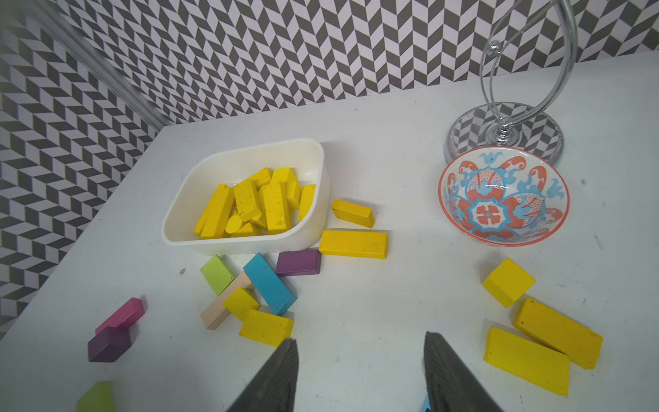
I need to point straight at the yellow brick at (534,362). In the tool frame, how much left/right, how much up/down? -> Right 16.3 cm, then down 11.4 cm
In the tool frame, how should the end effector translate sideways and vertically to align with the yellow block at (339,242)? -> Left 1.1 cm, then down 8.2 cm
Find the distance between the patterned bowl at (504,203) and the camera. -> ~28.6 cm
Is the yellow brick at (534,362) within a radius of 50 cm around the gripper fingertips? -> Yes
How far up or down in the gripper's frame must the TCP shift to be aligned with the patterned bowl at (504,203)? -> Down 2.9 cm
